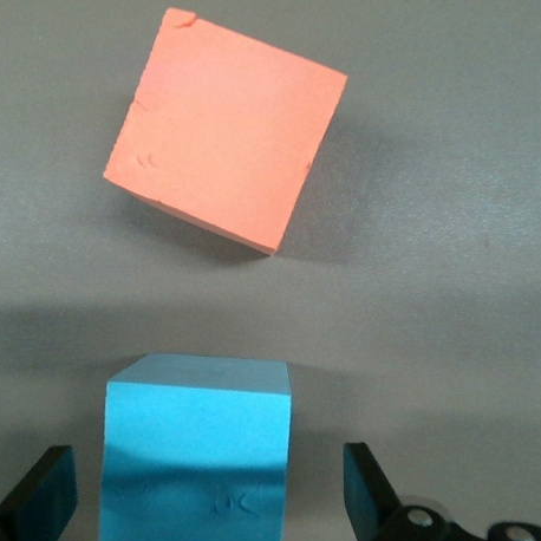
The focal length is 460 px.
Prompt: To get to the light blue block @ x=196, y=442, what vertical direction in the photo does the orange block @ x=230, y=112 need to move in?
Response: down

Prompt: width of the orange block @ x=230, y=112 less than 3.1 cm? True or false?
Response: False.

